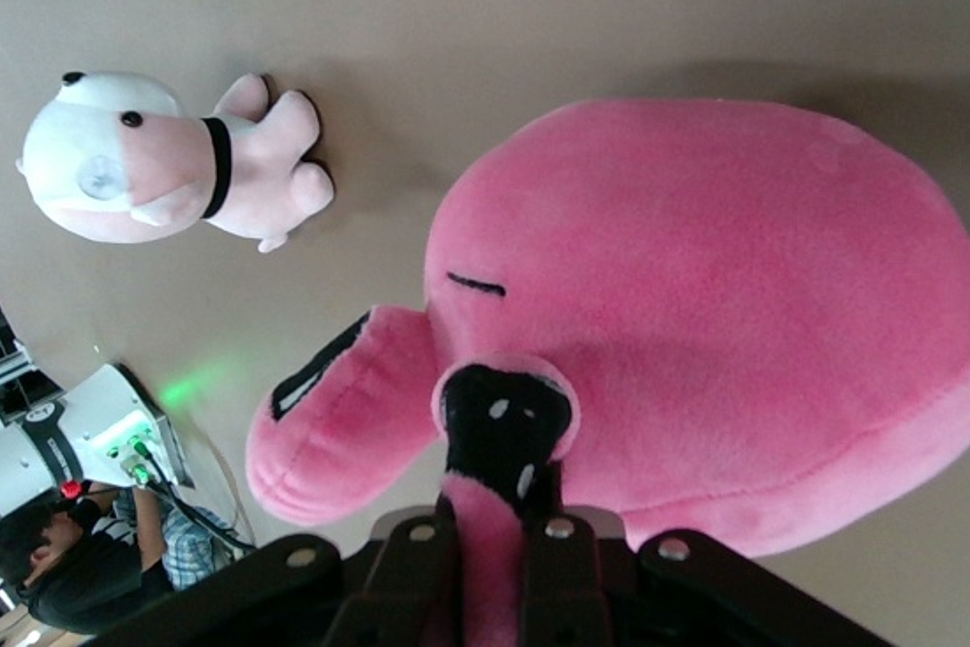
Which way should the camera turn, left or right, for the pink toy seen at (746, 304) to leave the frame before whatever is at the centre of the current view does?
Left
If your eyes travel up the frame, which of the pink toy or the ear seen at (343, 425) is the final one they meet?
The pink toy
To place a cup beside the pink toy on the side away from the ear, should it go left or right of the pink toy in the image?
Right
If this photo were turned upside down, which would then appear higher in it: the pink toy or the ear?
The ear
